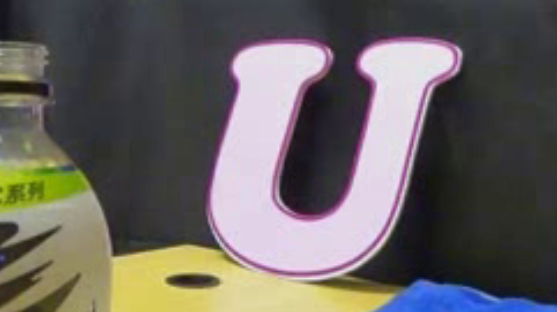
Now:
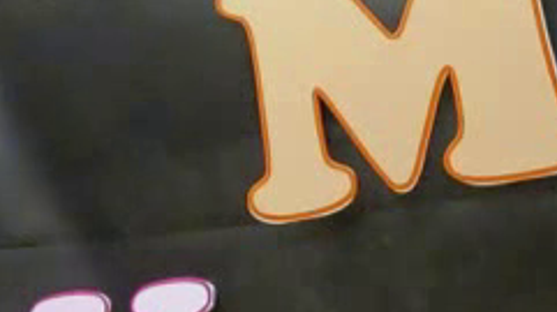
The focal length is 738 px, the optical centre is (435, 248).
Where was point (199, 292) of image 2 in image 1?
[444, 56]
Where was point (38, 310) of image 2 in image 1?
[245, 56]
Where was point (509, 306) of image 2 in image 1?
out of view
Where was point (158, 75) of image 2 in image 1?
out of view
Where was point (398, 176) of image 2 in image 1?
out of view
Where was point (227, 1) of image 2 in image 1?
out of view
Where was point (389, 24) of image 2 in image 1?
out of view
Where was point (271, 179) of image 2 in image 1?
out of view
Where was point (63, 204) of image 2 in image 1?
out of view
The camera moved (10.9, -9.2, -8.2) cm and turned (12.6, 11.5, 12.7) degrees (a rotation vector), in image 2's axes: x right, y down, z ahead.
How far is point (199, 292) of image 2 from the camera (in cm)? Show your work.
In image 1: (444, 56)
Lens distortion: too large to triangulate
Depth ≈ 83.2 cm
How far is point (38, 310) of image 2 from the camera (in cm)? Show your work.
In image 1: (245, 56)
Lens distortion: too large to triangulate
Depth ≈ 87.2 cm
